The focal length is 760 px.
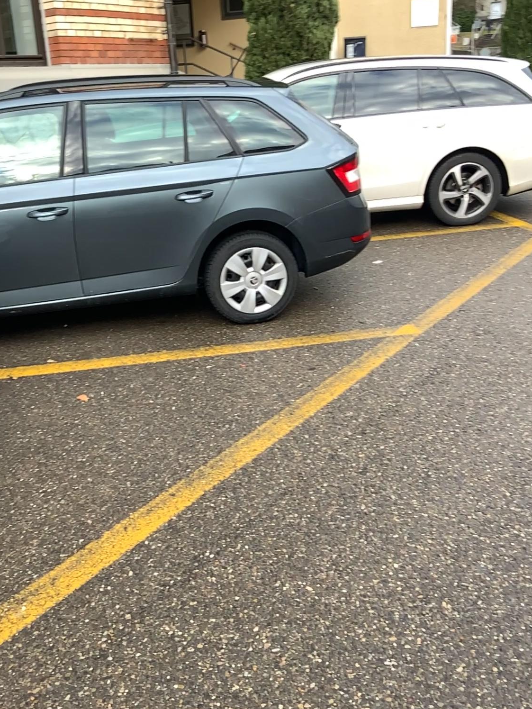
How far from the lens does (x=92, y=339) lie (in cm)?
453

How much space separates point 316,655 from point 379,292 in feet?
10.0

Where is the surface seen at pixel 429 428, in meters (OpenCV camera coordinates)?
(0.72, 0.32, 3.36)

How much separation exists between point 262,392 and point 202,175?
1.45 meters

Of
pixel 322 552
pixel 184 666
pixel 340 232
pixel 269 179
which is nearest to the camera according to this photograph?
pixel 184 666

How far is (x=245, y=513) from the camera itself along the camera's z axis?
2.80m

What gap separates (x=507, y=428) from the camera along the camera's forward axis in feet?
10.9

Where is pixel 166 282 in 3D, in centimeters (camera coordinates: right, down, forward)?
(-59, -43, 450)

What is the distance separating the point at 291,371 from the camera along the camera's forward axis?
157 inches

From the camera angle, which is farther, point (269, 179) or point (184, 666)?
point (269, 179)

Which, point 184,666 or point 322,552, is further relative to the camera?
point 322,552

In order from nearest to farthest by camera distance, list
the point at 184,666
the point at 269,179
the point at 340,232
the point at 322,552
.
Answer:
the point at 184,666
the point at 322,552
the point at 269,179
the point at 340,232

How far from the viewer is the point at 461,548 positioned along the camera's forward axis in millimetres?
2552

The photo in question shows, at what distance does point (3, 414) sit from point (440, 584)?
7.35ft

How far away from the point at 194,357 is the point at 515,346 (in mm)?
1753

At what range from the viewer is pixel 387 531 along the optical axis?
2664mm

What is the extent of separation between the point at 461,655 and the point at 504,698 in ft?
0.55

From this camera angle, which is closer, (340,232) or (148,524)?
(148,524)

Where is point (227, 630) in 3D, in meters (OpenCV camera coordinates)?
(-0.11, 0.80, 2.23)

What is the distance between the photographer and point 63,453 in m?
3.26

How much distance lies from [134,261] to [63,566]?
227 centimetres

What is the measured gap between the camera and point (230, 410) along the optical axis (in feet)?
11.8

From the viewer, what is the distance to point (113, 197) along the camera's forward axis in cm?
429
